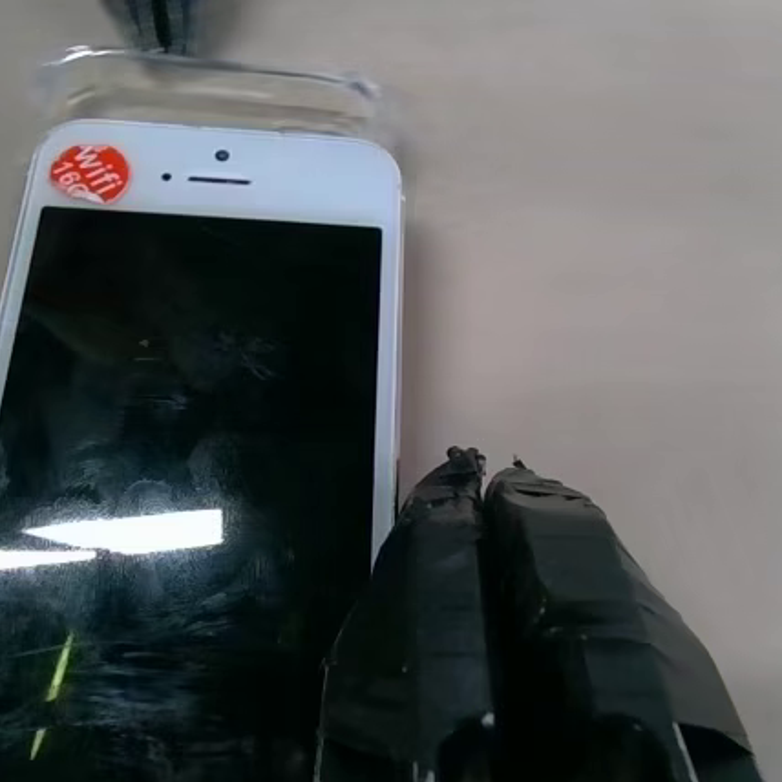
**Question:** The small red sticker at column 84, row 172 from the white smartphone at column 174, row 512, distance?
A) 53 mm B) 111 mm C) 25 mm D) 12 mm
**Answer:** A

**Question:** To grasp the small red sticker, what opening width is needed?
**Answer:** 11 mm

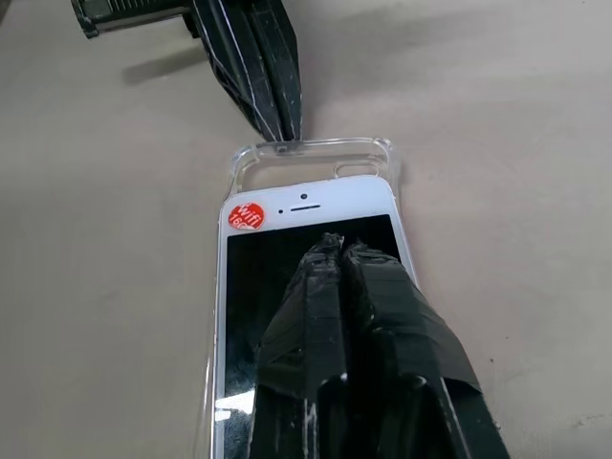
**Question:** The small red sticker at column 247, row 215 from the white smartphone at column 269, row 227, distance?
**Answer:** 9 mm

